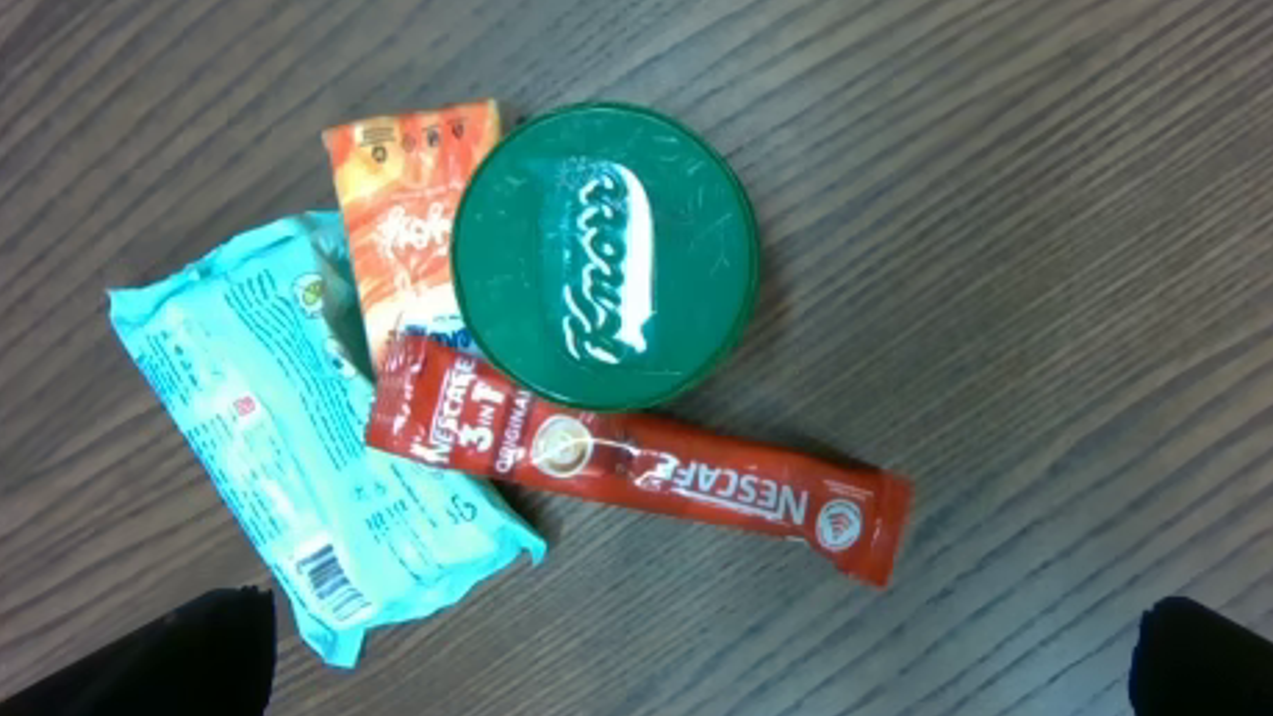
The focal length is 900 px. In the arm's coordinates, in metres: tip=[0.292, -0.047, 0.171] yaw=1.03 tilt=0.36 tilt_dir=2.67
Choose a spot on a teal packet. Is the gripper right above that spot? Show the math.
Teal packet: pixel (378, 534)
Spot straight below the gripper: (726, 383)
Error right in the picture ≈ -0.099 m
Error up in the picture ≈ -0.042 m
Picture right, in the arm's axes = (cos(yaw), sin(yaw)) = (cos(1.03), sin(1.03)) = (0.515, 0.857)
Picture up, in the arm's axes = (-sin(yaw), cos(yaw)) = (-0.857, 0.515)
Move = error right · picture right + error up · picture up = -0.099 · (0.515, 0.857) + (-0.042) · (-0.857, 0.515) = (-0.015, -0.106) m
Target = tip + move = (0.292, -0.047) + (-0.015, -0.106) = (0.277, -0.153) m
Length of the move = √((-0.015)² + (-0.106)²) = 0.107 m
Lined up (within 0.02 m)? 0.107 ≥ 0.02, so no
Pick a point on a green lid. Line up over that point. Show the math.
Green lid: pixel (608, 234)
Spot straight below the gripper: (726, 383)
Error right in the picture ≈ -0.024 m
Error up in the picture ≈ 0.044 m
Picture right, in the arm's axes = (cos(yaw), sin(yaw)) = (cos(1.03), sin(1.03)) = (0.515, 0.857)
Picture up, in the arm's axes = (-sin(yaw), cos(yaw)) = (-0.857, 0.515)
Move = error right · picture right + error up · picture up = -0.024 · (0.515, 0.857) + 0.044 · (-0.857, 0.515) = (-0.050, 0.002) m
Target = tip + move = (0.292, -0.047) + (-0.050, 0.002) = (0.242, -0.045) m
Length of the move = √((-0.050)² + 0.002²) = 0.050 m
Lined up before the move (within 0.02 m)? 0.050 ≥ 0.02, so no
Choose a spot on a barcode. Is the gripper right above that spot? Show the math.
Barcode: pixel (323, 575)
Spot straight below the gripper: (726, 383)
Error right in the picture ≈ -0.117 m
Error up in the picture ≈ -0.055 m
Picture right, in the arm's axes = (cos(yaw), sin(yaw)) = (cos(1.03), sin(1.03)) = (0.515, 0.857)
Picture up, in the arm's axes = (-sin(yaw), cos(yaw)) = (-0.857, 0.515)
Move = error right · picture right + error up · picture up = -0.117 · (0.515, 0.857) + (-0.055) · (-0.857, 0.515) = (-0.013, -0.129) m
Target = tip + move = (0.292, -0.047) + (-0.013, -0.129) = (0.279, -0.176) m
Length of the move = √((-0.013)² + (-0.129)²) = 0.130 m
Lined up (within 0.02 m)? 0.130 ≥ 0.02, so no
